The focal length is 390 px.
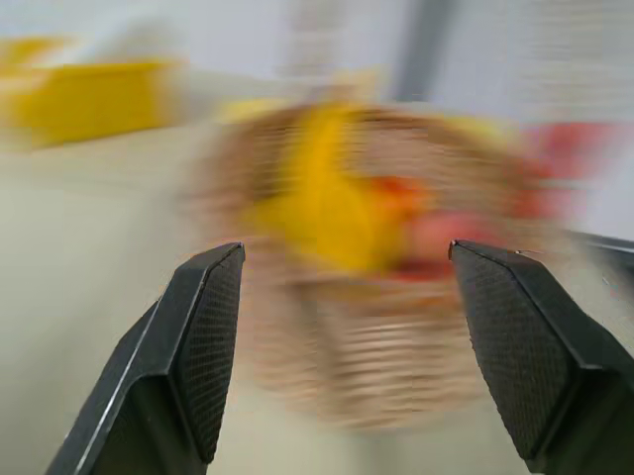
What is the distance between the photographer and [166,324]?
0.063 meters

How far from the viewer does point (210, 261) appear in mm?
79

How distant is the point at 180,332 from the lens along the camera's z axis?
6.1cm

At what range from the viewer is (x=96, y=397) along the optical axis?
55 mm

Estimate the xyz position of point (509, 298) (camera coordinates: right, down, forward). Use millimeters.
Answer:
(37, 11, 73)

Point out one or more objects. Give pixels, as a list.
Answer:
- basket [377,336]

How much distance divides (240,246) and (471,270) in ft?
0.187

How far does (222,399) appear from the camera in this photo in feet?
0.256

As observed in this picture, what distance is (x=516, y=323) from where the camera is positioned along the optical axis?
0.230 feet

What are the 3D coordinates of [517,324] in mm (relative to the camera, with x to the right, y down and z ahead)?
(37, 16, 70)

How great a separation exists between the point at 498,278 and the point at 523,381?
0.76 inches

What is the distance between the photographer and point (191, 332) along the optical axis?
6.3cm

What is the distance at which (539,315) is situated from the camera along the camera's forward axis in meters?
0.064
